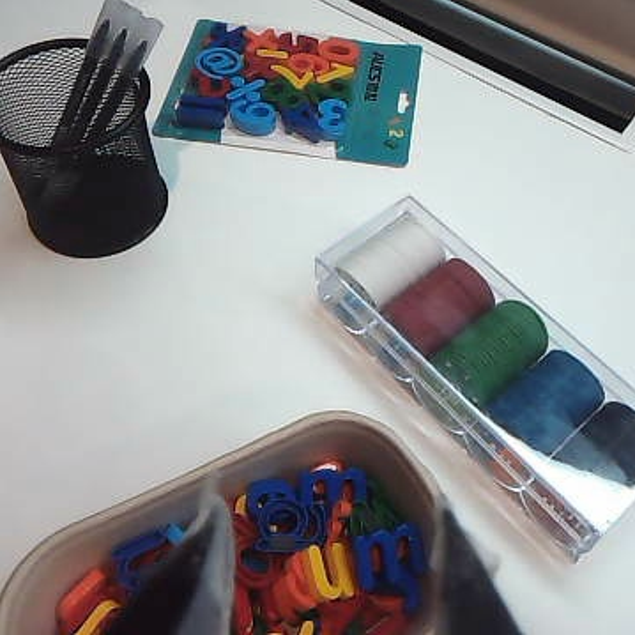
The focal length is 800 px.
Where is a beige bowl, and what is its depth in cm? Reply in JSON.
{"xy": [41, 575], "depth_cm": 33.7}
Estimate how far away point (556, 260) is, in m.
0.520
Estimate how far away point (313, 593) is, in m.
0.348
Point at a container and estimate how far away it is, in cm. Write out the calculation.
Position in the image: (76, 154)
Opposite edges: (34, 44), (134, 245)
Apparent size = √((134 - 34)² + (245 - 44)²) = 225 px
True size ≈ 12.9 cm
Distance = focal length × true size / apparent size = 800 × 12.9 / 225 = 45.9 cm
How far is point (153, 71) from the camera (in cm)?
59.7
